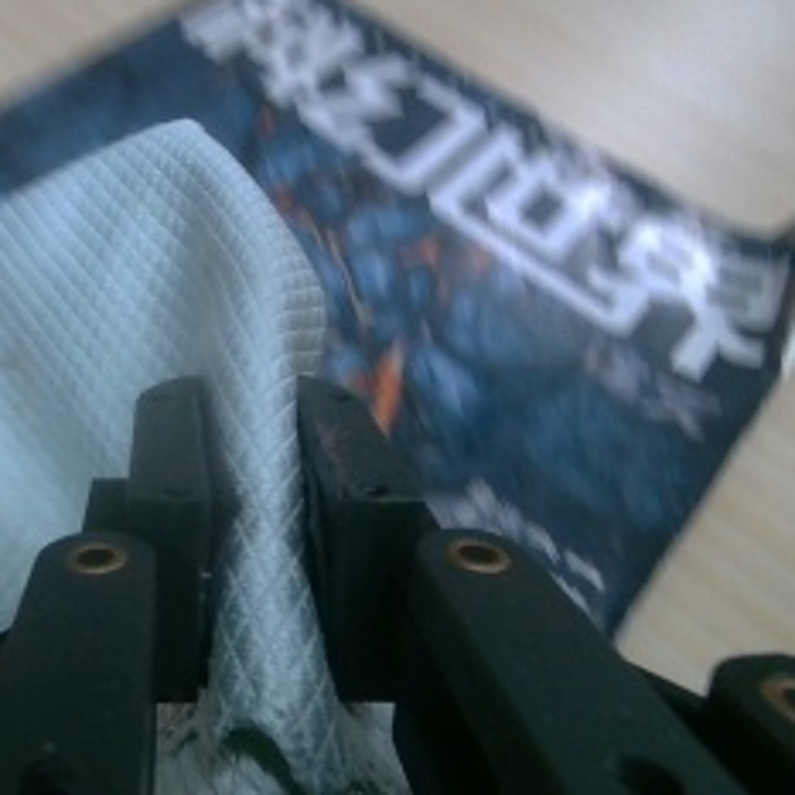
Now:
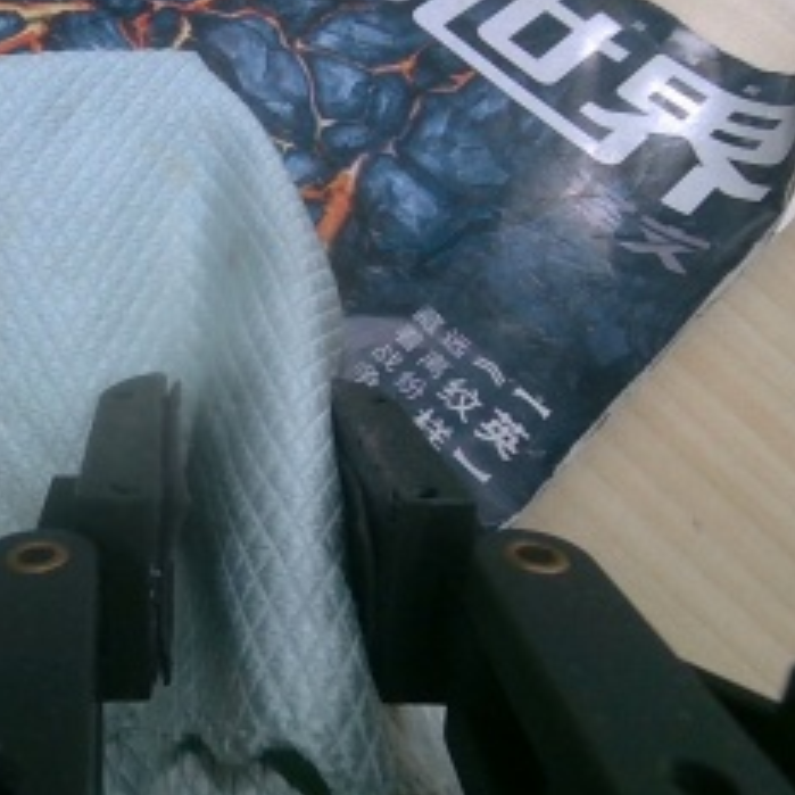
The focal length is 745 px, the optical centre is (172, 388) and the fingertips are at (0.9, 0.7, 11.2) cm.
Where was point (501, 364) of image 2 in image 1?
[551, 531]
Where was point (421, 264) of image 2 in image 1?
[469, 445]
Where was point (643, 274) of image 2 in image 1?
[666, 436]
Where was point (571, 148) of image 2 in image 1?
[584, 322]
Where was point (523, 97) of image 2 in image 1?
[535, 274]
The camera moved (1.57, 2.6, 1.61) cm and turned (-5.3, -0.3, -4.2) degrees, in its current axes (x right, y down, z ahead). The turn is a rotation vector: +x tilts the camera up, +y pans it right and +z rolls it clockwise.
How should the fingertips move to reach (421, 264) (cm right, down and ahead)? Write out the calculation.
In image 1: (469, 445)
Lens distortion: small
With the camera's turn undone = (469, 445) rotated by (5.3, 0.3, 4.2) degrees = (470, 398)
Parallax in y = 398 - 264 = 134 px
Pixels from centre = 398 - 388 = 10 px
Depth = (focal length * move down - pixels from centre * move ahead) / parallax = (745 * 2.6 - 10 * 1.61) / 134 = (1937 - 16.1) / 134 = 1920.9 / 134 = 14.3 cm
Right of the camera = (x - centre x) * depth / focal length = (421 - 172) * 14.3 / 745 = 4.8 cm
Down from the camera = (y - centre y) * depth / focal length = (264 - 388) * 14.3 / 745 = -2.4 cm
From the fingertips = (right, down, depth) - fingertips = (4.8, -2.4, 14.3) - (0.9, 0.7, 11.2) = (3.9, -3.1, 3.1) cm
Between the fingers? no
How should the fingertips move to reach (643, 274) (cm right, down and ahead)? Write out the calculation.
In image 1: (666, 436)
Lens distortion: small
With the camera's turn undone = (666, 436) rotated by (5.3, 0.3, 4.2) degrees = (667, 403)
Parallax in y = 403 - 274 = 129 px
Pixels from centre = 403 - 388 = 15 px
Depth = (focal length * move down - pixels from centre * move ahead) / parallax = (745 * 2.6 - 15 * 1.61) / 129 = (1937 - 24.15) / 129 = 1912.85 / 129 = 14.8 cm
Right of the camera = (x - centre x) * depth / focal length = (643 - 172) * 14.8 / 745 = 9.4 cm
Down from the camera = (y - centre y) * depth / focal length = (274 - 388) * 14.8 / 745 = -2.3 cm
From the fingertips = (right, down, depth) - fingertips = (9.4, -2.3, 14.8) - (0.9, 0.7, 11.2) = (8.5, -3.0, 3.6) cm
Between the fingers? no
